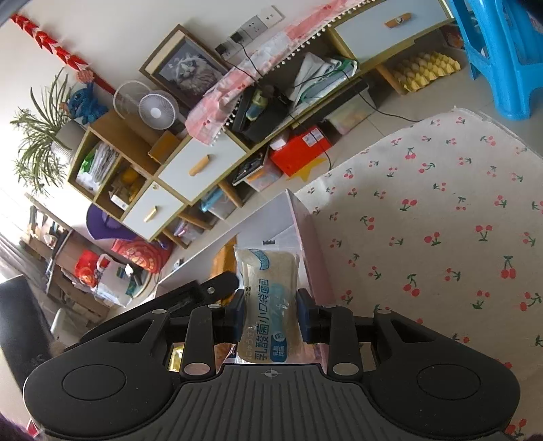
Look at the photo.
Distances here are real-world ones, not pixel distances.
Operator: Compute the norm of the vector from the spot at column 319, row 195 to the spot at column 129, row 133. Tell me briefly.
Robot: Somewhere around 41.9 in.
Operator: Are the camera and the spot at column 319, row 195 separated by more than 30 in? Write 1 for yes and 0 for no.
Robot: 0
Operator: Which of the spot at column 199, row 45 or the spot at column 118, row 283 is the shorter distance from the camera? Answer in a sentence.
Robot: That's the spot at column 199, row 45.
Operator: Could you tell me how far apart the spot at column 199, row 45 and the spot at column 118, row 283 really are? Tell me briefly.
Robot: Looks like 62.4 in.
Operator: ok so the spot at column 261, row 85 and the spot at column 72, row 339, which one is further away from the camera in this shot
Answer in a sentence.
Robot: The spot at column 72, row 339 is further away.
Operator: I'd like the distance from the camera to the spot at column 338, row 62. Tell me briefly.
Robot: About 27.7 in.
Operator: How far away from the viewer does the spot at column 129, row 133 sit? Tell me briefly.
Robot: Roughly 37.9 in.
